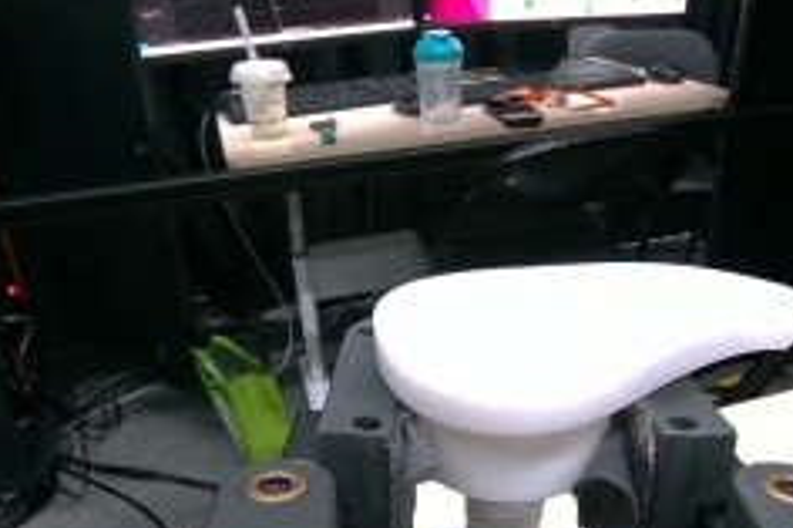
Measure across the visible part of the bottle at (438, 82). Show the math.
Real span ≈ 16.2 cm
Opposite edges: (438, 31), (438, 126)
Span in pixels = 126 − 31 = 95 px
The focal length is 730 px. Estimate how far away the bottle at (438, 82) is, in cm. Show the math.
Depth = focal length × real span / span in pixels = 730 × 16.2 / 95 = 124.5 cm
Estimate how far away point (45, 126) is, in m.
1.601
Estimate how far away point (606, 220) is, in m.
1.615
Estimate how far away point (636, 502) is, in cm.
8.5
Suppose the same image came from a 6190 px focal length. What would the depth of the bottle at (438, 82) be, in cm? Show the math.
Depth = focal length × real span / span in pixels = 6190 × 16.2 / 95 = 1055.6 cm
